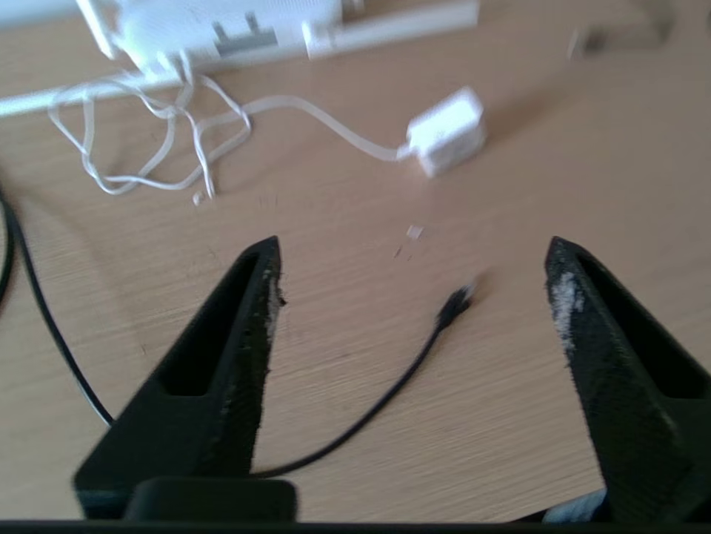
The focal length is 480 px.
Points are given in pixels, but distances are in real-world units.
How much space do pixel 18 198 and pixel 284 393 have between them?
0.29 m

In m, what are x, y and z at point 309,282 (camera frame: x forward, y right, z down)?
(0.392, -0.038, 0.013)

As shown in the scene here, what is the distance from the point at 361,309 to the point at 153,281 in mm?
170

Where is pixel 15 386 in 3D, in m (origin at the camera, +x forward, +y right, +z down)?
(0.368, -0.255, 0.090)

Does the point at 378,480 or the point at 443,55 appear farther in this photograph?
the point at 443,55

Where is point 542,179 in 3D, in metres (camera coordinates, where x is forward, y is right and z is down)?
(0.421, 0.164, -0.078)

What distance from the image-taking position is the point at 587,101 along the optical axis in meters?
0.45

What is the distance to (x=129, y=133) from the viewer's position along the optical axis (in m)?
0.45

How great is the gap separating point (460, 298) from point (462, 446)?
10.9 cm

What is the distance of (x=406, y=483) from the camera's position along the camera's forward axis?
33.9 cm

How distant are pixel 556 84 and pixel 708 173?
0.519 feet

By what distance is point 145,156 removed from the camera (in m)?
0.44

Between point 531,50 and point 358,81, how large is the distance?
174mm

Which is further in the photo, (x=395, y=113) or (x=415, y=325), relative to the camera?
(x=395, y=113)

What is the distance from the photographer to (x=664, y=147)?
43.0 cm

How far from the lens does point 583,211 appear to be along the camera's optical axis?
1.344 feet

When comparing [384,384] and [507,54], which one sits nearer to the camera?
[384,384]

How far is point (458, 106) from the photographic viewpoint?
38.3 cm

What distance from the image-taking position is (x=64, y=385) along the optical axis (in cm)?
36.8

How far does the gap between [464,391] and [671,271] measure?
0.20 m

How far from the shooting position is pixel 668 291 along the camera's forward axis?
38.4cm
